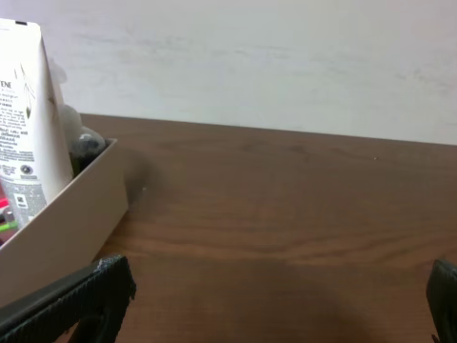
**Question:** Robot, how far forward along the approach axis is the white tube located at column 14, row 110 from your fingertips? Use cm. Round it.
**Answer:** 14 cm

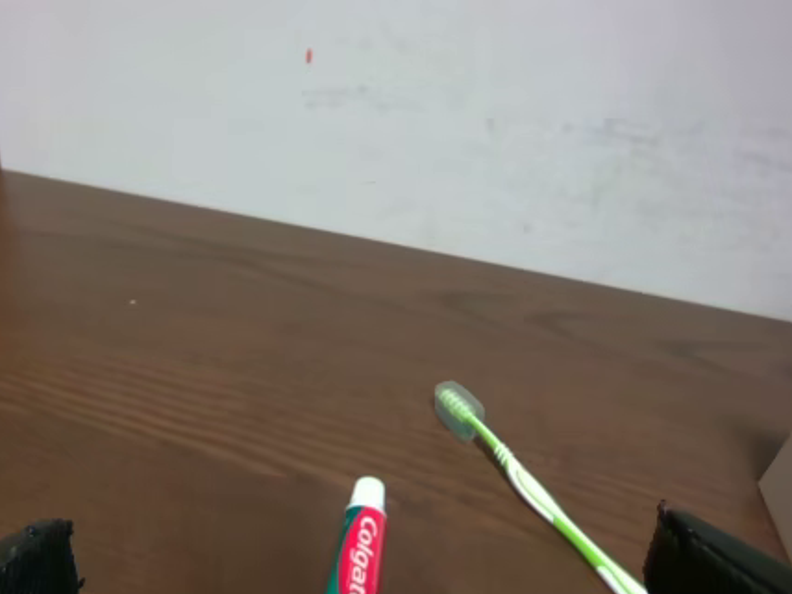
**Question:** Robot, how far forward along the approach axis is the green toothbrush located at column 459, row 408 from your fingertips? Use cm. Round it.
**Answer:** 24 cm

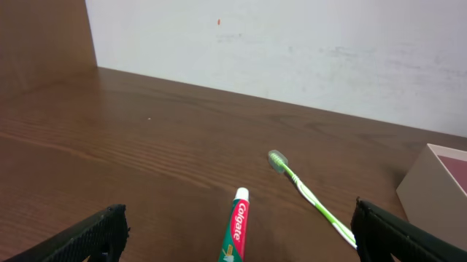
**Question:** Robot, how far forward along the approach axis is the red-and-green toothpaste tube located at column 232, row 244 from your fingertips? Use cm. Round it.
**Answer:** 9 cm

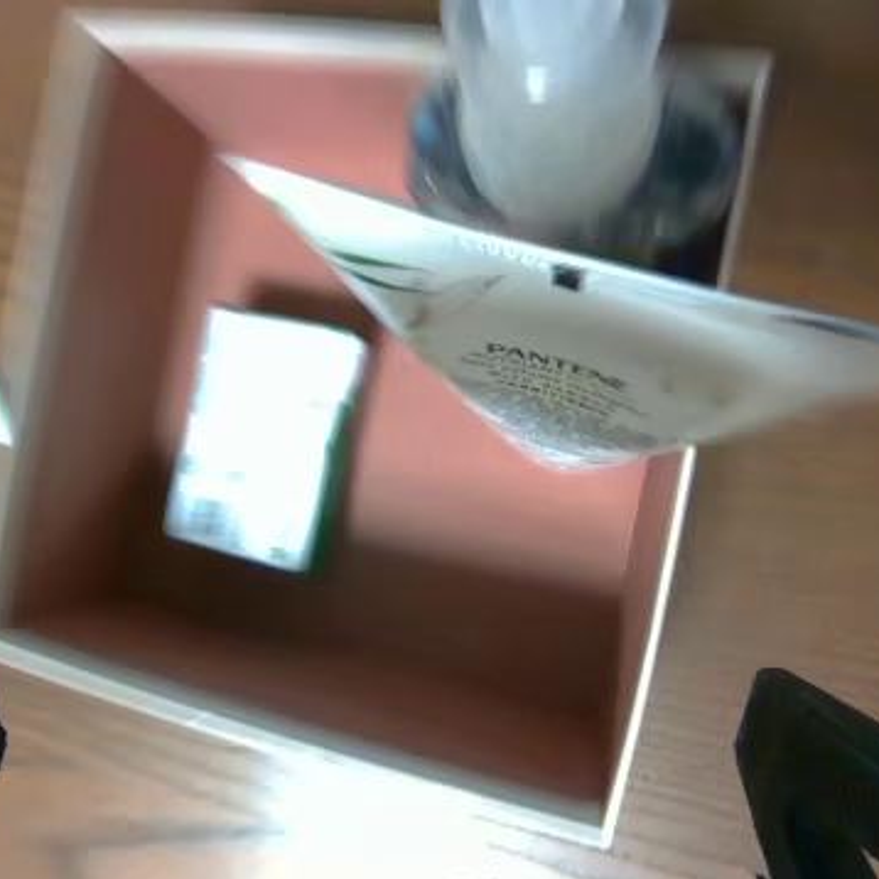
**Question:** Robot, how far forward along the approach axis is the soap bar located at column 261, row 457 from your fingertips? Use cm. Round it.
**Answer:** 18 cm

